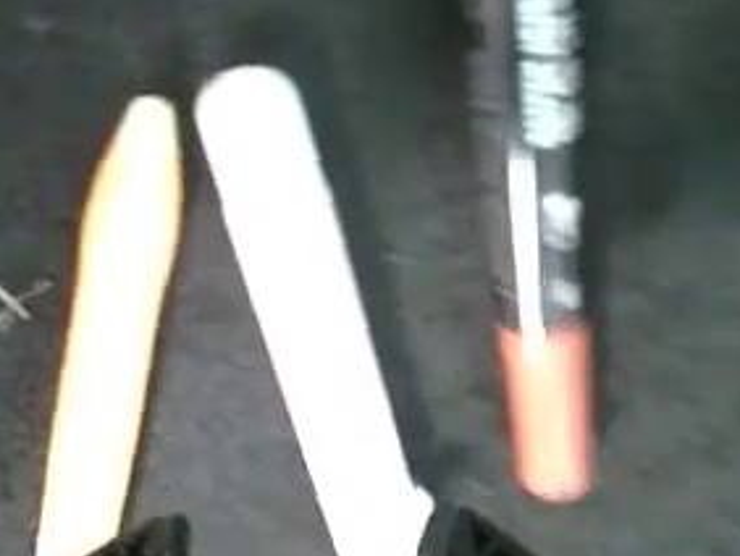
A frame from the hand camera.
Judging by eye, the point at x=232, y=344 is 0.16 m from the camera.
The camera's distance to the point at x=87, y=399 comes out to 0.16 m.
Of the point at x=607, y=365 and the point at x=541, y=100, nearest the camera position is the point at x=541, y=100.
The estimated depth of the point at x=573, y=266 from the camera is 0.15 m.
